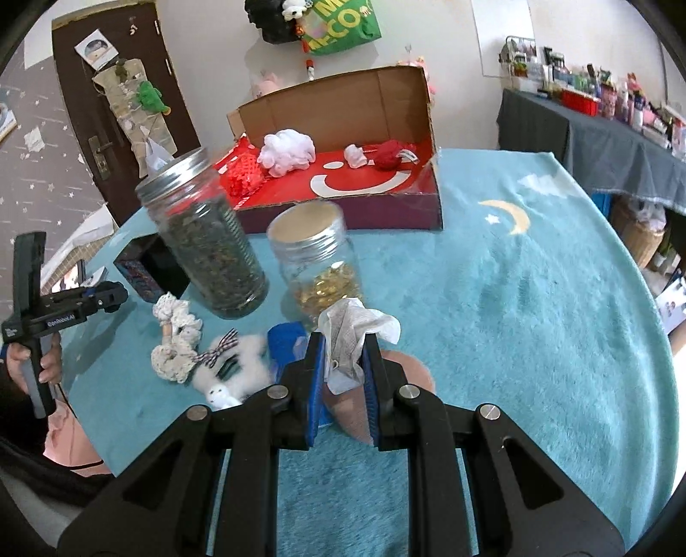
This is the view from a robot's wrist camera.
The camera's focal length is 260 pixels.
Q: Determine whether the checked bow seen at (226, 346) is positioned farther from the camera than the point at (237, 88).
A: no
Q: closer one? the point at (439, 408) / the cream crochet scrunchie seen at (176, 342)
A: the point at (439, 408)
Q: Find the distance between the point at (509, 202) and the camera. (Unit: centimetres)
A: 23.7 cm
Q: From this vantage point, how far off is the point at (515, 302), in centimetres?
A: 15.2 cm
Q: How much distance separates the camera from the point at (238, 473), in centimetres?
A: 4.4 cm
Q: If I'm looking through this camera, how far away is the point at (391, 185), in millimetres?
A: 300 mm
